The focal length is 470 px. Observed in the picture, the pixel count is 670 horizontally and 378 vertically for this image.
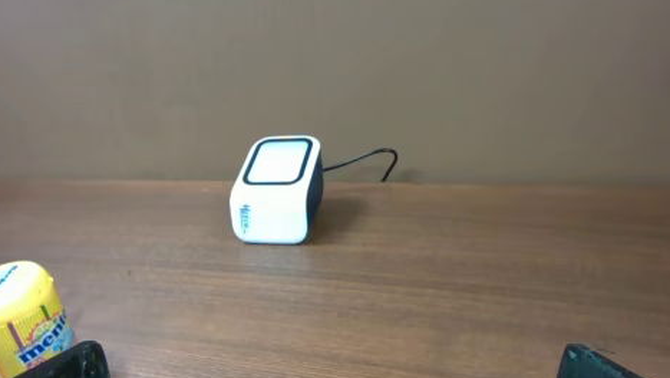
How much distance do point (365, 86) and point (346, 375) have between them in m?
0.39

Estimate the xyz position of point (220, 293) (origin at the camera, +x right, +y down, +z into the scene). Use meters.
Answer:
(-0.111, 0.102, 0.449)

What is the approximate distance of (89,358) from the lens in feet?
0.29

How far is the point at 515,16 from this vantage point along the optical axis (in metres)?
0.54

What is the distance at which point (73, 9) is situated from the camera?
0.68 meters

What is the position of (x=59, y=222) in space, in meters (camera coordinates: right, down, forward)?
(-0.385, 0.046, 0.644)

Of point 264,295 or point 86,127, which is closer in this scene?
point 264,295

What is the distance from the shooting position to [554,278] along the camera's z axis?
0.42 m

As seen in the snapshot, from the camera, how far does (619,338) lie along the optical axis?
1.127ft

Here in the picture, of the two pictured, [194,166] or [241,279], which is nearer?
[241,279]

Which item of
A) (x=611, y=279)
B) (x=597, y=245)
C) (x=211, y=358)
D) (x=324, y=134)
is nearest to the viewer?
(x=211, y=358)

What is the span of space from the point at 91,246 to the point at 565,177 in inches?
23.82

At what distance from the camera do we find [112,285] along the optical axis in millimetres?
482

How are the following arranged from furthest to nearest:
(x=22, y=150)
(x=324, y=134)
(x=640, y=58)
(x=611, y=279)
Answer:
(x=22, y=150), (x=324, y=134), (x=640, y=58), (x=611, y=279)

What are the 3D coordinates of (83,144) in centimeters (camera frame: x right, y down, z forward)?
(-42.3, -7.5, 77.9)

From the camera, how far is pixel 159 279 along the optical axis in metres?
0.48

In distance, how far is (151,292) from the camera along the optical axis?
0.46 metres

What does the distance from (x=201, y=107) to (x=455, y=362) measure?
519 millimetres

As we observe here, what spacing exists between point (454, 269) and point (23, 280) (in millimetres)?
357

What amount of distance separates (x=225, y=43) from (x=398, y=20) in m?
0.24

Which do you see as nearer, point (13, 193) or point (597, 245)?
point (597, 245)

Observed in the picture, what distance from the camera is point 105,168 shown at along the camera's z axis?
2.586ft

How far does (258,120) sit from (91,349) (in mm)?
608
